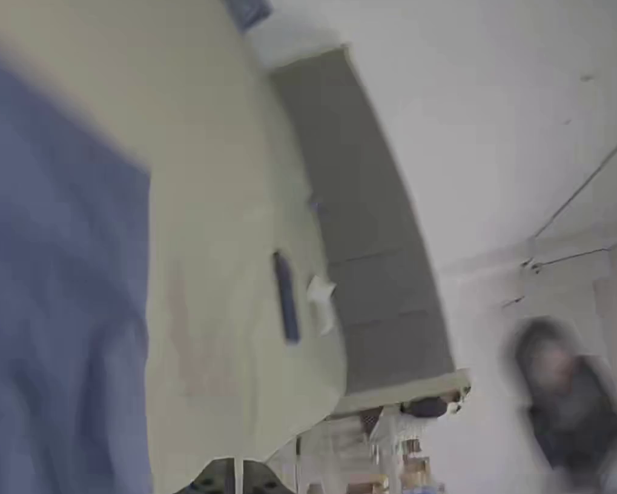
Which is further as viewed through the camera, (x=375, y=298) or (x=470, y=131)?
(x=470, y=131)

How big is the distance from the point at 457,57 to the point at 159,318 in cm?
169.9

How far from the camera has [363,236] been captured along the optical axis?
91.4cm

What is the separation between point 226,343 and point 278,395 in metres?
0.162

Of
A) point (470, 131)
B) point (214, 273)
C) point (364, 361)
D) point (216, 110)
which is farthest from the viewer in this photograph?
point (470, 131)

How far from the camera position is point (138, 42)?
28.2 centimetres

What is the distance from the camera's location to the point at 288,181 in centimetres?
80.5

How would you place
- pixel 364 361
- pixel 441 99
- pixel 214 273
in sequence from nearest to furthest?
pixel 214 273
pixel 364 361
pixel 441 99

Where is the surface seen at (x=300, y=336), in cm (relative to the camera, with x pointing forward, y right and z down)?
(60.9, -1.2, 16.0)

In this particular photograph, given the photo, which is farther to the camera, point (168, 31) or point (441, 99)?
point (441, 99)

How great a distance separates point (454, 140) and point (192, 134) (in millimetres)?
1983

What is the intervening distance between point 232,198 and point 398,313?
0.557 metres

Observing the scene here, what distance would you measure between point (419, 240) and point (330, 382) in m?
0.430

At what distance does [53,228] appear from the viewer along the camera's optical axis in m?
0.141

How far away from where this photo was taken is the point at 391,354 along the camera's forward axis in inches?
31.70

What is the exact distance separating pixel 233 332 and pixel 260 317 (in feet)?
0.315

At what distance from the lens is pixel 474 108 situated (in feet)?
5.655

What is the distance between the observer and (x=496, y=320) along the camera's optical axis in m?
4.468

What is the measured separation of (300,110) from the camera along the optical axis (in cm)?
109.6

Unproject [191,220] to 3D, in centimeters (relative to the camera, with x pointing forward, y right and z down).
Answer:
(31.1, -10.9, -2.8)

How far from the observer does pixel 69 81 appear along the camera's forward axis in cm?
17.4

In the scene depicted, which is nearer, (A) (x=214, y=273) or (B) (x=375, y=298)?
(A) (x=214, y=273)

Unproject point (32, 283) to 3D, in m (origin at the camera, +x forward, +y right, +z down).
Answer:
(0.121, -0.125, 0.011)
